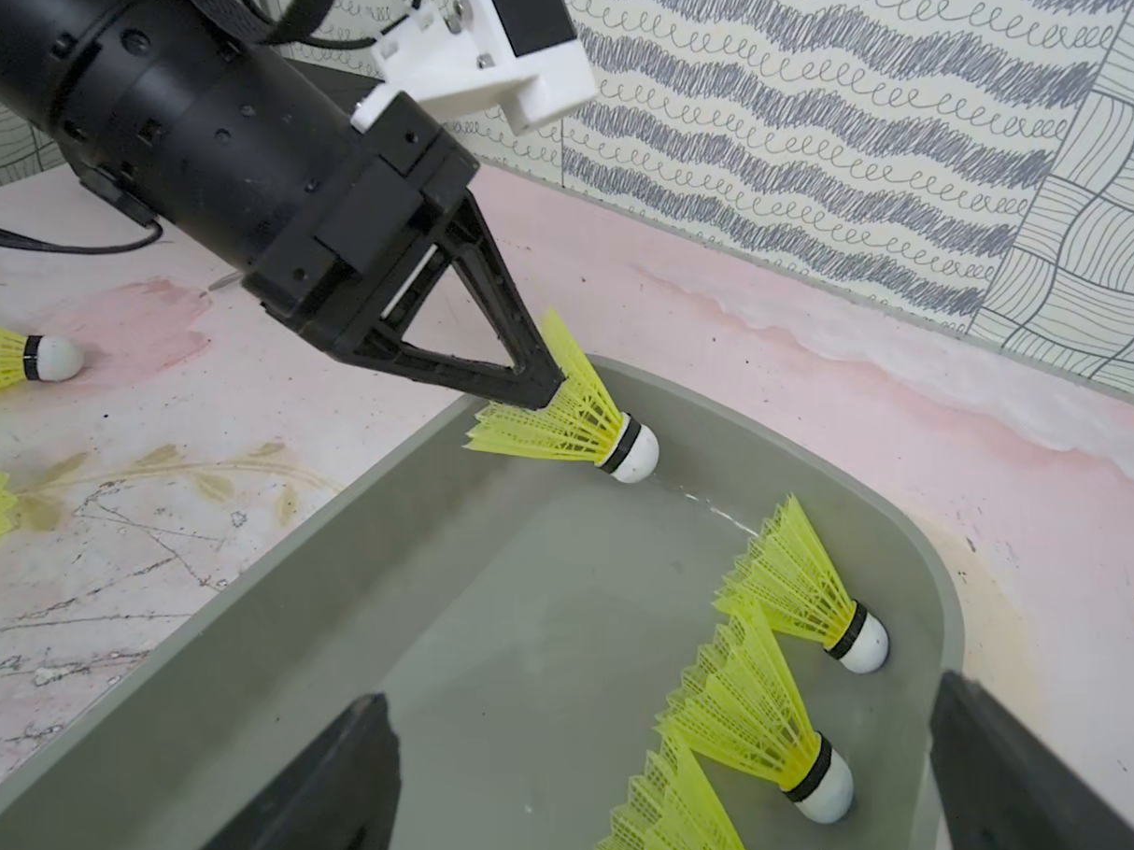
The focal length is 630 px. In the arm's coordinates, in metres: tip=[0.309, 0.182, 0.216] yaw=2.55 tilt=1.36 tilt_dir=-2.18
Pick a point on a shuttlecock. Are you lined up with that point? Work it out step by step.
Shuttlecock: at (578, 430)
Spot straight below the gripper: below the picture
Offset right in the picture ≈ -0.026 m
Offset up in the picture ≈ 0.149 m
Picture right, in the arm's axes = (cos(yaw), sin(yaw)) = (cos(2.55), sin(2.55)) = (-0.830, 0.558)
Picture up, in the arm's axes = (-sin(yaw), cos(yaw)) = (-0.558, -0.830)
Move = offset right × picture right + offset up × picture up = -0.026 × (-0.830, 0.558) + 0.149 × (-0.558, -0.830) = (-0.062, -0.138) m
Goal = tip + move = (0.309, 0.182) + (-0.062, -0.138) = (0.247, 0.044) m
Length of the move = √((-0.062)² + (-0.138)²) = 0.151 m
Lined up (within 0.02 m)? 0.151 ≥ 0.02, so no
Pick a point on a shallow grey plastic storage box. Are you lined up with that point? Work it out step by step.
Shallow grey plastic storage box: at (497, 589)
Spot straight below the gripper: below the picture
Offset right in the picture ≈ -0.064 m
Offset up in the picture ≈ 0.138 m
Picture right, in the arm's axes = (cos(yaw), sin(yaw)) = (cos(2.55), sin(2.55)) = (-0.830, 0.558)
Picture up, in the arm's axes = (-sin(yaw), cos(yaw)) = (-0.558, -0.830)
Move = offset right × picture right + offset up × picture up = -0.064 × (-0.830, 0.558) + 0.138 × (-0.558, -0.830) = (-0.024, -0.150) m
Goal = tip + move = (0.309, 0.182) + (-0.024, -0.150) = (0.285, 0.032) m
Length of the move = √((-0.024)² + (-0.150)²) = 0.152 m
Lined up (within 0.02 m)? 0.152 ≥ 0.02, so no
